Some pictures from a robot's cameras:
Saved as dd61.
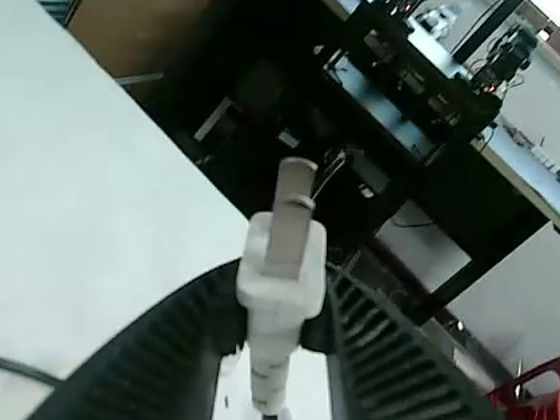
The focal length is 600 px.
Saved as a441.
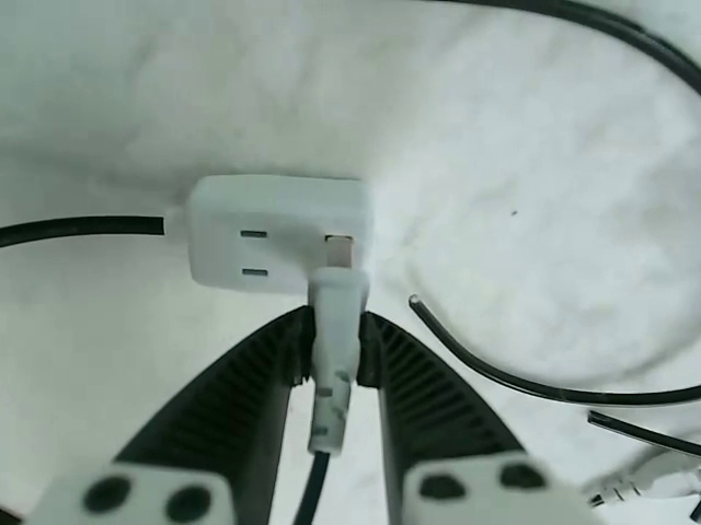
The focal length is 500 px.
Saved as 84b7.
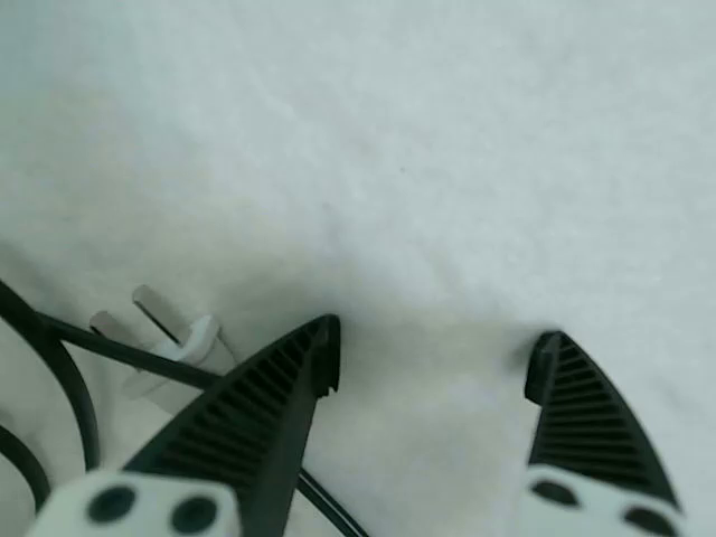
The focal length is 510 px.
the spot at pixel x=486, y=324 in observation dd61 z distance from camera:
7.2 feet.
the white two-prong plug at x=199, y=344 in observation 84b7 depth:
0.5 feet.
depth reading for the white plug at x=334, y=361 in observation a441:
0.4 feet.
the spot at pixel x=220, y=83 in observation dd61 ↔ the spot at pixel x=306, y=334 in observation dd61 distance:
5.2 feet.
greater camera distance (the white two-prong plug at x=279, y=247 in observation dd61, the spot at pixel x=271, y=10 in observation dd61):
The spot at pixel x=271, y=10 in observation dd61.
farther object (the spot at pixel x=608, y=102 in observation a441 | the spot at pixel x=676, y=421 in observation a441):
The spot at pixel x=676, y=421 in observation a441.
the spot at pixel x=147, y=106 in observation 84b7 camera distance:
0.4 feet.
